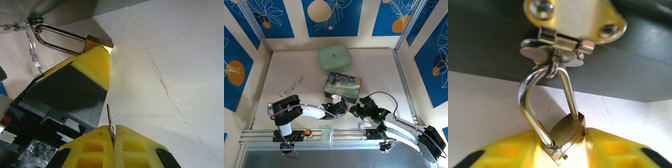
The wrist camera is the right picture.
Operator: What move in the plane perpendicular to the gripper's axis makes the tool tip face the small brass padlock located at <566, 132> head-on (metres)? Positive means right and down.
Robot: (+0.002, -0.008)
Operator: please estimate depth for the small brass padlock located at <566, 132>
Give it in metres.
Robot: 0.085
